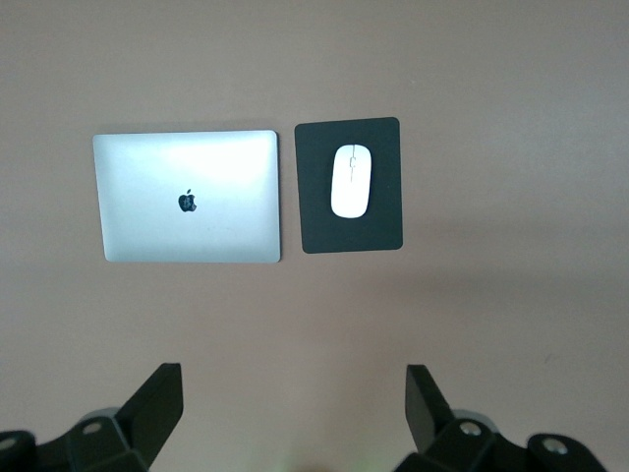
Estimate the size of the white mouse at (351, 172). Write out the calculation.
True size ≈ 11.2 cm
Endpoints: (348, 218), (353, 145)
Size in the image = sqrt((353 - 348)^2 + (218 - 145)^2) = 73 px
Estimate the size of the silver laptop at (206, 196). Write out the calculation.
True size ≈ 30.3 cm
Endpoints: (100, 200), (277, 195)
Size in the image = sqrt((277 - 100)^2 + (200 - 195)^2) = 177 px
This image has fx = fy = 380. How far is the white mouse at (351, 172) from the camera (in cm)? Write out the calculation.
Distance = focal length * true size / size in the image = 380 * 11.2 / 73 = 58.3 cm
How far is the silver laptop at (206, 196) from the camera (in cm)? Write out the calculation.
Distance = focal length * true size / size in the image = 380 * 30.3 / 177 = 65.1 cm
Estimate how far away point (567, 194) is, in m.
0.591
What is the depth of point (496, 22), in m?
0.557
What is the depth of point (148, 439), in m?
0.123
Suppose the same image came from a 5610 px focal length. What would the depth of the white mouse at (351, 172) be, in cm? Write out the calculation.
Distance = focal length * true size / size in the image = 5610 * 11.2 / 73 = 860.7 cm
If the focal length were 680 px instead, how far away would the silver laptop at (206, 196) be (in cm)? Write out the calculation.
Distance = focal length * true size / size in the image = 680 * 30.3 / 177 = 116.4 cm
